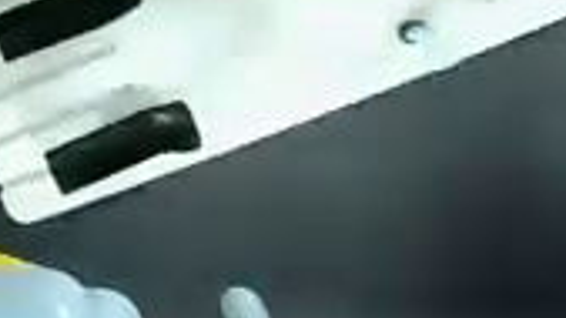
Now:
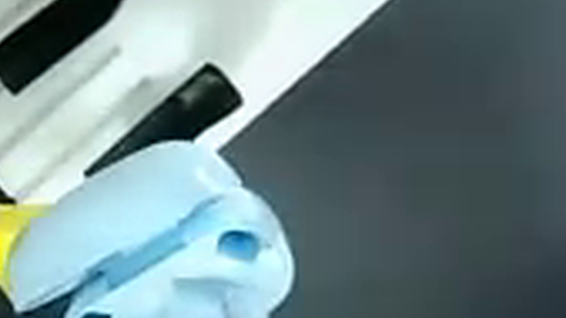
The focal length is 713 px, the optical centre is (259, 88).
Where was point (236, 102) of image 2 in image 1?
[196, 143]
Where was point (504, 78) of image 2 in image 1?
[465, 201]
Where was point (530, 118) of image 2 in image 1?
[476, 246]
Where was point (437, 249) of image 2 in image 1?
out of view
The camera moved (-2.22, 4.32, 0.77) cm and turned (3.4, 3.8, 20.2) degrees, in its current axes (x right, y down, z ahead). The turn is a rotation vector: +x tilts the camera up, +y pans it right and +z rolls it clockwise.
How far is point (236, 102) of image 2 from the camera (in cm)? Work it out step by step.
In image 1: (196, 143)
Lens distortion: small
Without the rotation = (196, 143) rotated by (-3.4, -3.8, -20.2) degrees = (179, 213)
Parallax in y = 213 - 102 = 111 px
Pixels from centre = 213 - 88 = 125 px
Depth = (focal length * move down - pixels from centre * move ahead) / parallax = (713 * 4.32 - 125 * 0.77) / 111 = (3080.16 - 96.25) / 111 = 2983.91 / 111 = 26.9 cm
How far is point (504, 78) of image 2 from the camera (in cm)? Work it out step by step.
In image 1: (465, 201)
Lens distortion: too large to triangulate
Depth: about 31.3 cm
